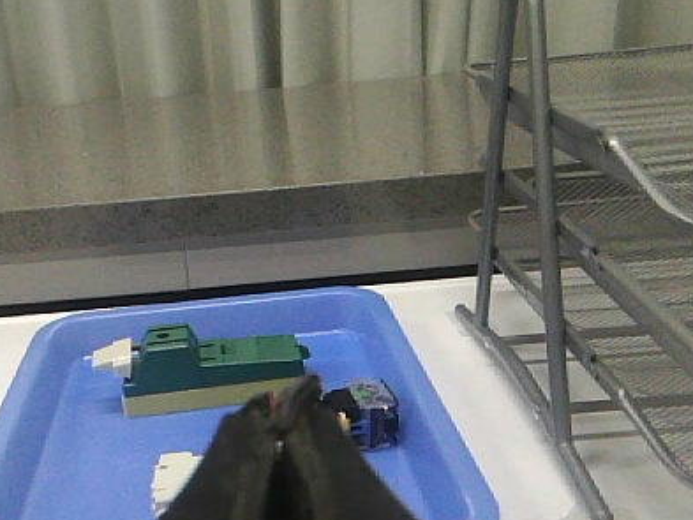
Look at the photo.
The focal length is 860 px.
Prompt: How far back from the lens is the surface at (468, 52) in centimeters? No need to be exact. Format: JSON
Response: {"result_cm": 130}

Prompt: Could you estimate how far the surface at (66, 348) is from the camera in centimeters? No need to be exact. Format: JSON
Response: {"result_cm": 62}

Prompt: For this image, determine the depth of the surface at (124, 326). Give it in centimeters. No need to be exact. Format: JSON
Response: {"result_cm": 64}

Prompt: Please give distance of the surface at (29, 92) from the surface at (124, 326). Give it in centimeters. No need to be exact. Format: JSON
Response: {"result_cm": 76}

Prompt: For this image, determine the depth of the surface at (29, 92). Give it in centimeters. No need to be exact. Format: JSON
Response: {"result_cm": 126}

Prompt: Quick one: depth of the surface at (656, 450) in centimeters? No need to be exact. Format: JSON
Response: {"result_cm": 40}

